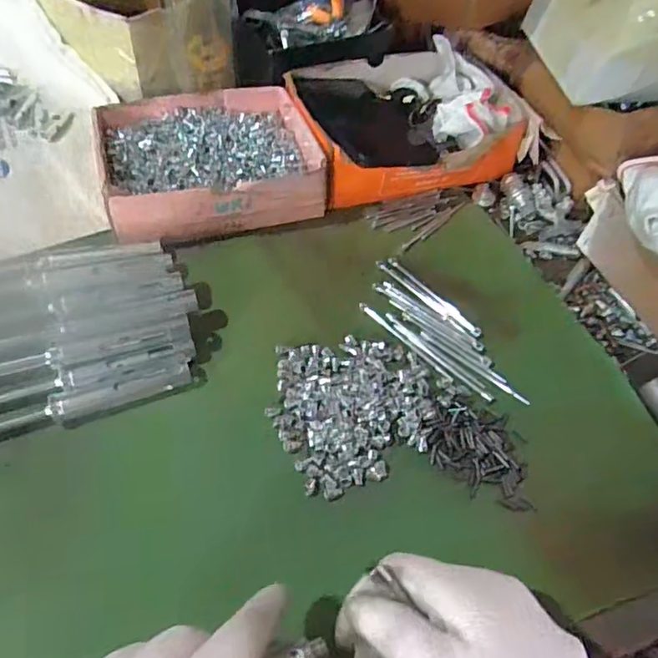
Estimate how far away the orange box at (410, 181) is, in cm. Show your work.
Endpoints: (324, 154), (524, 117)
True size ≈ 19.1 cm
Apparent size = √((524 − 324)² + (154 − 117)²) = 203 px
Focal length ≈ 560 px
Depth = focal length × true size ÷ apparent size = 560 × 19.1 ÷ 203 = 52.7 cm
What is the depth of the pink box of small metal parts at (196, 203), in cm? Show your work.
Endpoints: (99, 182), (322, 150)
True size ≈ 19.6 cm
Apparent size = √((322 − 99)² + (182 − 150)²) = 225 px
Depth = focal length × true size ÷ apparent size = 560 × 19.6 ÷ 225 = 48.8 cm
